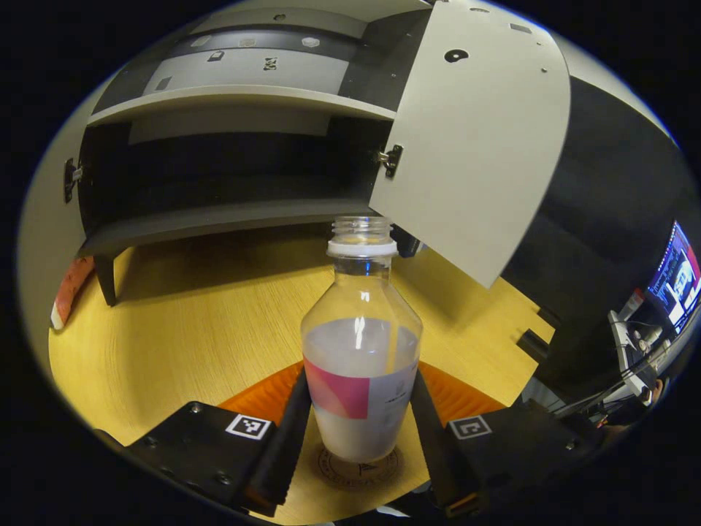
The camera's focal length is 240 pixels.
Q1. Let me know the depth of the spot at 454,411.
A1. 7.4 cm

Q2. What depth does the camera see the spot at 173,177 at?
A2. 33.5 cm

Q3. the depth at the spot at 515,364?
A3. 27.3 cm

